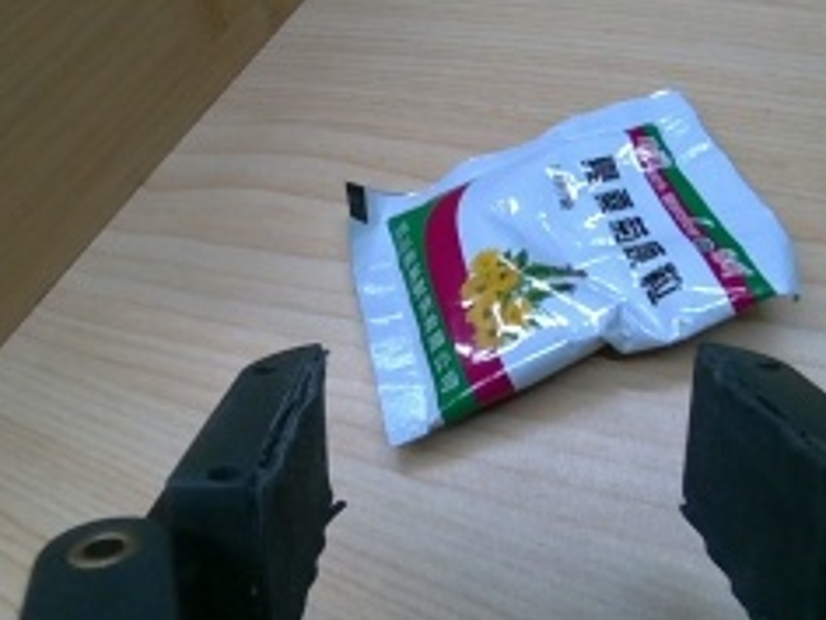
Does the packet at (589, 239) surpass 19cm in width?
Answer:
nope
